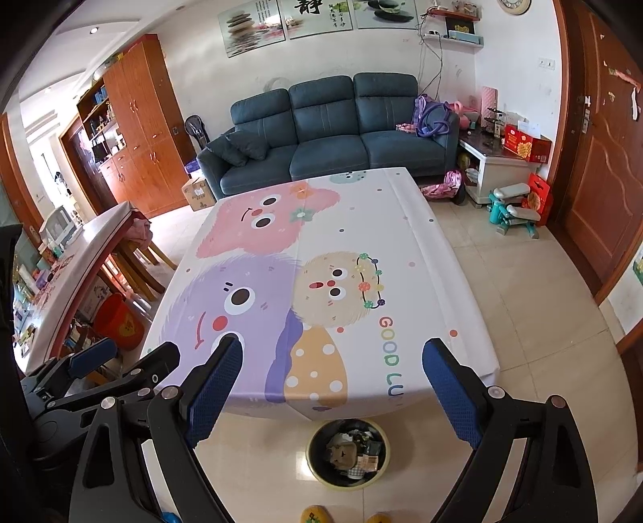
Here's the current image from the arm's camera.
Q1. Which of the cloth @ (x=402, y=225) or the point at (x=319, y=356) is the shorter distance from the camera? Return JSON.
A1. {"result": "point at (x=319, y=356)"}

